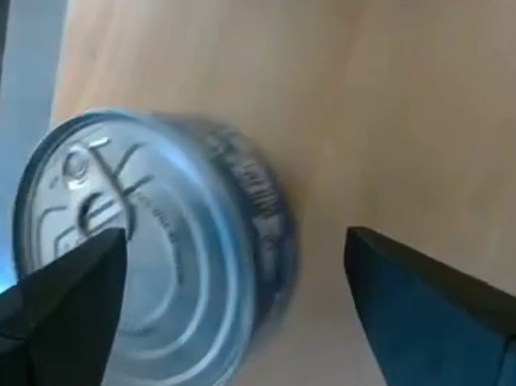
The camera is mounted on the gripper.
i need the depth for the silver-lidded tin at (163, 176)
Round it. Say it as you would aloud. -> Twelve centimetres.
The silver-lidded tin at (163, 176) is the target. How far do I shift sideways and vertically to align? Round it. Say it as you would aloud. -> Left: two centimetres and up: one centimetre.
